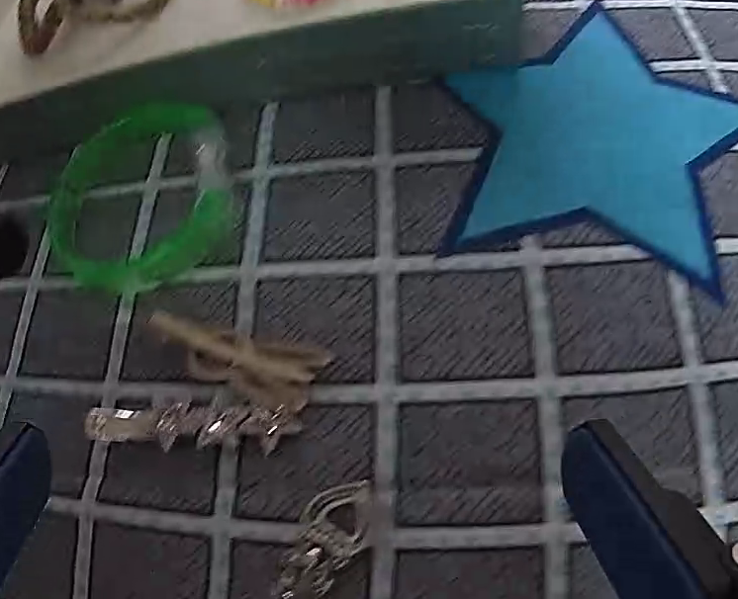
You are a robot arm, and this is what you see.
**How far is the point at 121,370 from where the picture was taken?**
Estimated at 0.179 m.

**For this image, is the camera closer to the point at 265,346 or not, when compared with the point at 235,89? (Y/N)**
Y

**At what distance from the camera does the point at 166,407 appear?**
Estimated at 0.167 m.

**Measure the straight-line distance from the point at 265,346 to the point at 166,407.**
Looks like 0.034 m.

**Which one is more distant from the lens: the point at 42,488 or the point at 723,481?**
The point at 723,481 is more distant.

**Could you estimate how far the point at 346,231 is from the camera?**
0.188 m or so.

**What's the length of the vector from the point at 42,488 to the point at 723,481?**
Looks like 0.158 m.

